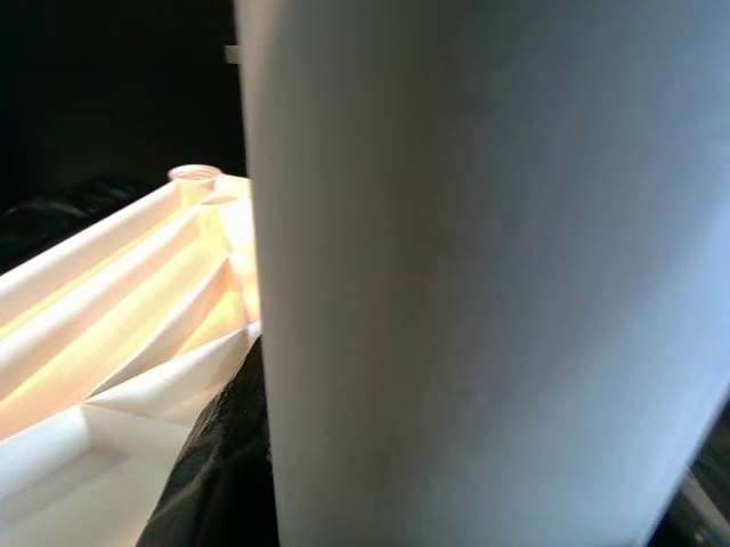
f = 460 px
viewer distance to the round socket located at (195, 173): 49.8 cm.
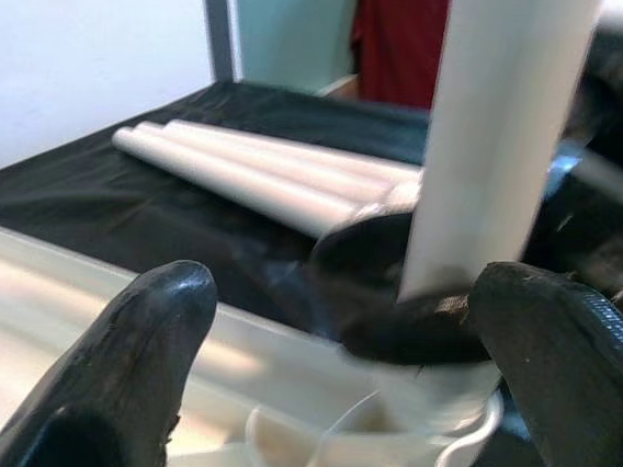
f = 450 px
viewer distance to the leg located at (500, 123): 10.8 cm.
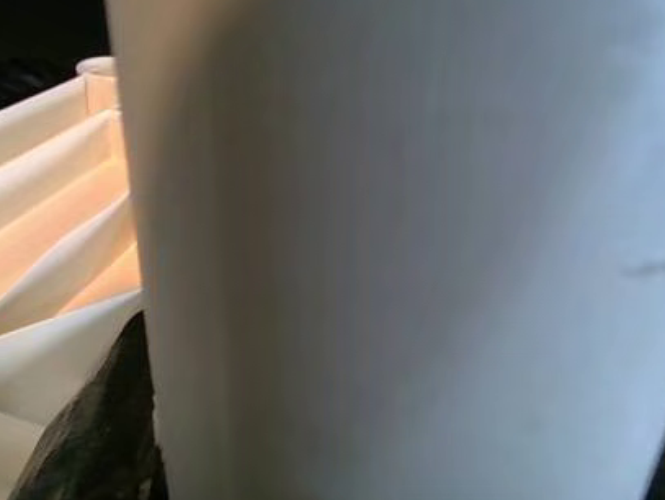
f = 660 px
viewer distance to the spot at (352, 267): 4.8 cm.
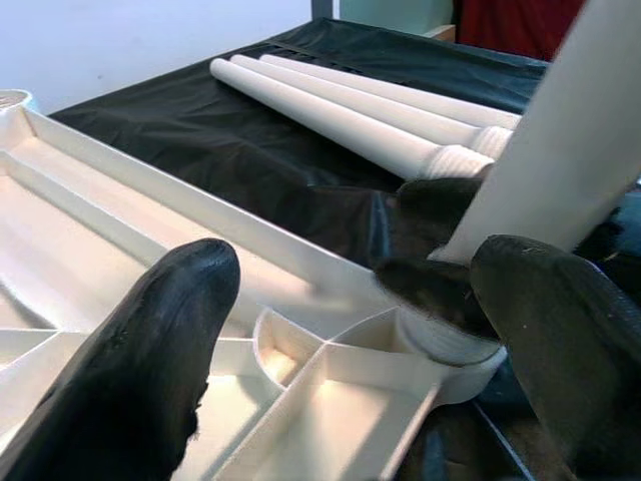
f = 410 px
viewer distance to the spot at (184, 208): 29.4 cm.
